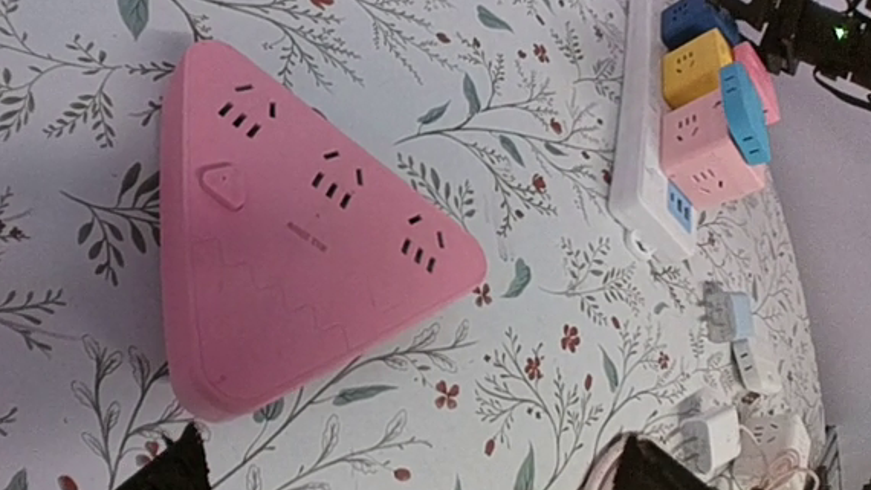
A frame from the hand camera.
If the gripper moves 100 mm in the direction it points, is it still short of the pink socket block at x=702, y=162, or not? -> yes
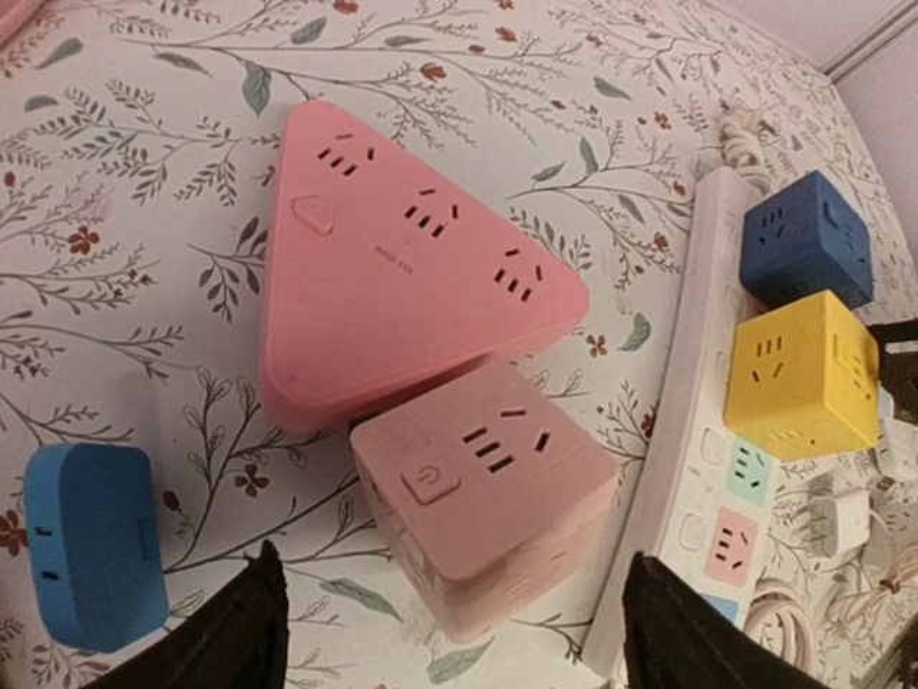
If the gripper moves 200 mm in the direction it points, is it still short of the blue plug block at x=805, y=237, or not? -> no
